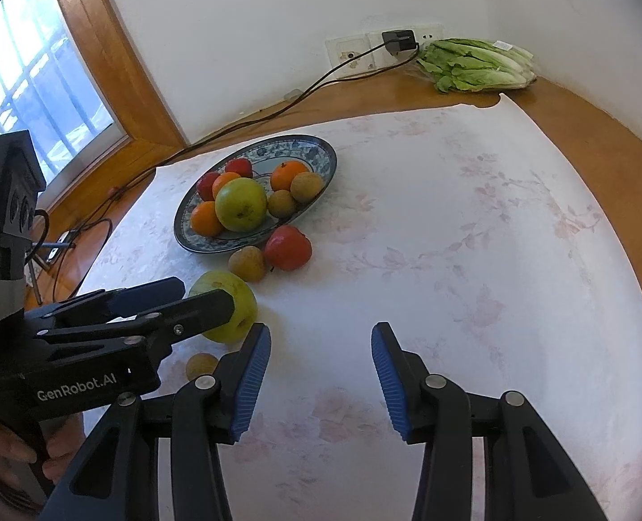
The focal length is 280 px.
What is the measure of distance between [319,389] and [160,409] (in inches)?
3.73

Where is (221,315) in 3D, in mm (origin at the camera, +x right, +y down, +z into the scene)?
(-52, 29, 137)

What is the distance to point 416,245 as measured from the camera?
18.0 cm

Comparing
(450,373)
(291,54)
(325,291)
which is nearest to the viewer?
(450,373)

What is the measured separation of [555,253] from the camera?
0.450 feet

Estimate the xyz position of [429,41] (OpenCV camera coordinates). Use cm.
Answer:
(18.9, -38.3, 34.0)

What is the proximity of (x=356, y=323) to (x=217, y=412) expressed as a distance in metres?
0.106

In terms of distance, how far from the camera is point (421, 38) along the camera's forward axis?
1.364ft

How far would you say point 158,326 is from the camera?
10.1 centimetres

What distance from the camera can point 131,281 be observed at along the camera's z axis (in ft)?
0.825

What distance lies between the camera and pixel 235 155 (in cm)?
31.2

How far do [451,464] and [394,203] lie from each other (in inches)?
7.50

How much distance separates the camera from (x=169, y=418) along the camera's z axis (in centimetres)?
6.1

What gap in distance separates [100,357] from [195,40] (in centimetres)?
53.8

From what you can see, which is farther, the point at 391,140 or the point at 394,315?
the point at 391,140

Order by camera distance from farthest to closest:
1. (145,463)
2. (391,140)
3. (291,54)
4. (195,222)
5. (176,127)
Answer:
(176,127), (291,54), (391,140), (195,222), (145,463)

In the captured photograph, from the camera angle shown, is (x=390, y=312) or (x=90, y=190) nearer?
(x=390, y=312)

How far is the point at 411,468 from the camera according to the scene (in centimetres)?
10.1

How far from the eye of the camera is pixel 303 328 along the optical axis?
0.168 m

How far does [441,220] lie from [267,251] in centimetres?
12.6

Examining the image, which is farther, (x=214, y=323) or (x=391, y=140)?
(x=391, y=140)

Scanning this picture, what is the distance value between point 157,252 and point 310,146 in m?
0.205

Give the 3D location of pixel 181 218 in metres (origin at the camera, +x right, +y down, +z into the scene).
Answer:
(-0.145, -0.043, 0.261)
